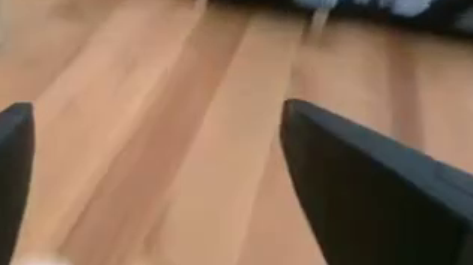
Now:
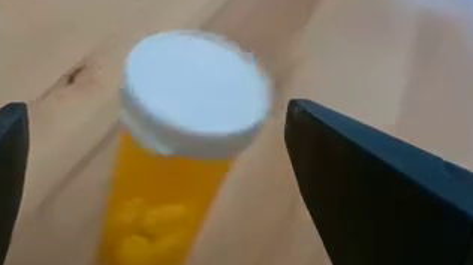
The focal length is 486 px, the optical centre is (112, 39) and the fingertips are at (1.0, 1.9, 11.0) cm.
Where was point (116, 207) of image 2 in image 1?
out of view
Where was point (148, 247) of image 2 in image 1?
out of view
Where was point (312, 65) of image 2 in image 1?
[181, 201]
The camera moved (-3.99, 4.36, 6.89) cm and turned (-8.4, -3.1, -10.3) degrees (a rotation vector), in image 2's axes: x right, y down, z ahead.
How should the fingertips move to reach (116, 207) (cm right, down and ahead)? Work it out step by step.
In image 1: out of view, so can't triangulate
Estimated depth ≈ 10.5 cm
Right of the camera = (x − centre x) × depth ÷ focal length = (116 − 112) × 10.5 ÷ 486 = 0.1 cm
Down from the camera = (y − centre y) × depth ÷ focal length = (207 − 39) × 10.5 ÷ 486 = 3.6 cm
Offset = (right, down, depth) − fingertips = (0.1, 3.6, 10.5) − (1.0, 1.9, 11.0) = (-0.9, 1.7, -0.5) cm
If I closed now, would that point be between the fingertips? maybe
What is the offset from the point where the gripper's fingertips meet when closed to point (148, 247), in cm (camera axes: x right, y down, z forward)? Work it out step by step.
In image 1: out of view, so can't triangulate
Estimated depth ≈ 10.3 cm
Right of the camera = (x − centre x) × depth ÷ focal length = (148 − 112) × 10.3 ÷ 486 = 0.8 cm
Down from the camera = (y − centre y) × depth ÷ focal length = (247 − 39) × 10.3 ÷ 486 = 4.4 cm
Offset = (right, down, depth) − fingertips = (0.8, 4.4, 10.3) − (1.0, 1.9, 11.0) = (-0.2, 2.5, -0.7) cm
If I closed now, would that point be between the fingertips? no
